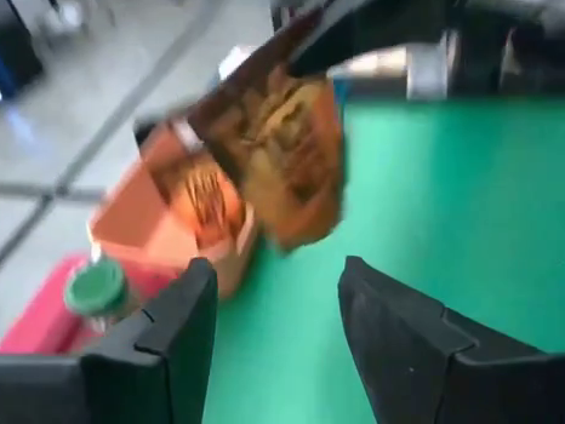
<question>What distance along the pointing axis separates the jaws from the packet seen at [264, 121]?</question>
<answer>About 88 mm</answer>
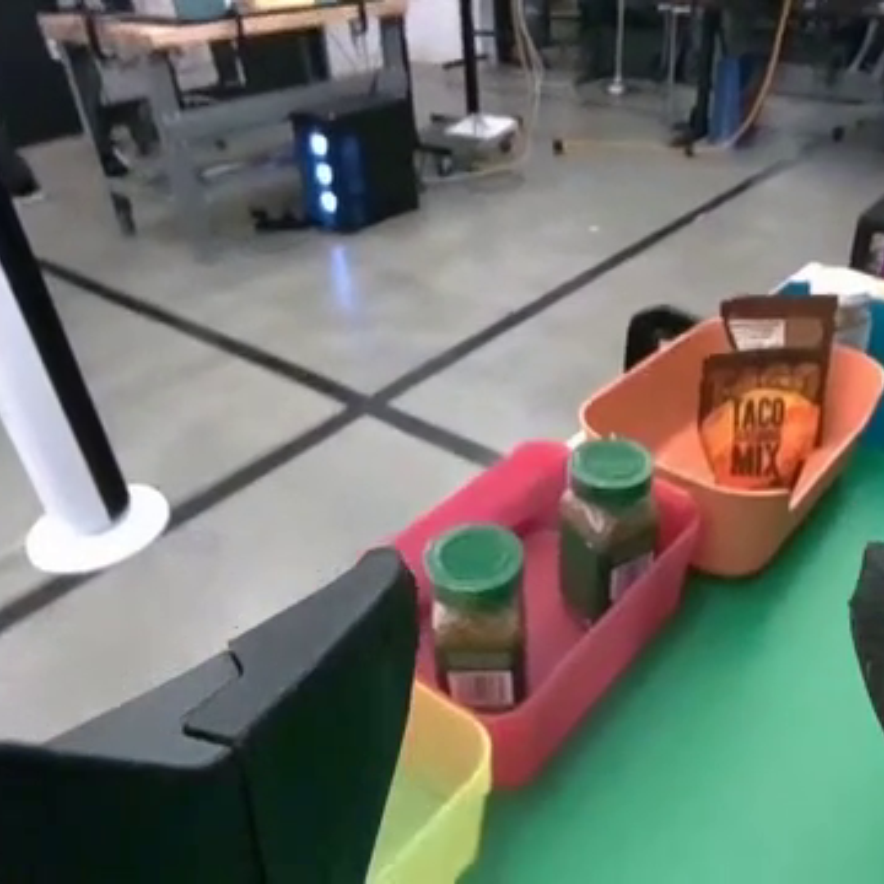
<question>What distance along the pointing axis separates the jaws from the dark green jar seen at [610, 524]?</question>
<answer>About 277 mm</answer>
